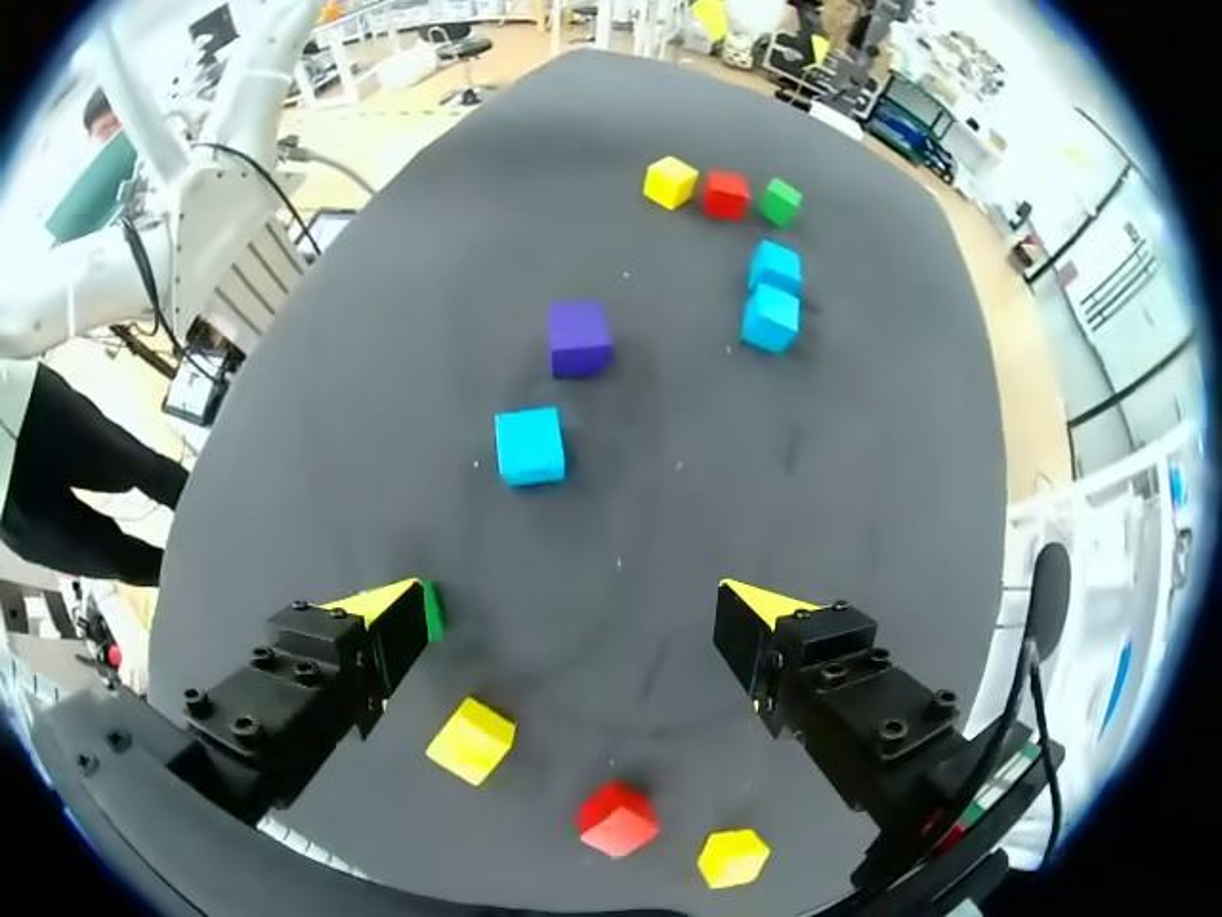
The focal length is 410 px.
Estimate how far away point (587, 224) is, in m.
0.272
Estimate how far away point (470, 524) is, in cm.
20.3
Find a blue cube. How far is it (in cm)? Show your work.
Location: (529, 446)
Edges: (497, 451), (563, 443)
Span in the image = sqrt((563 - 497)^2 + (451 - 443)^2) = 66 px
Real span ≈ 3.1 cm
Depth = focal length * real span / span in the image = 410 * 3.1 / 66 = 19.3 cm
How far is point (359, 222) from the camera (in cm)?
26.7
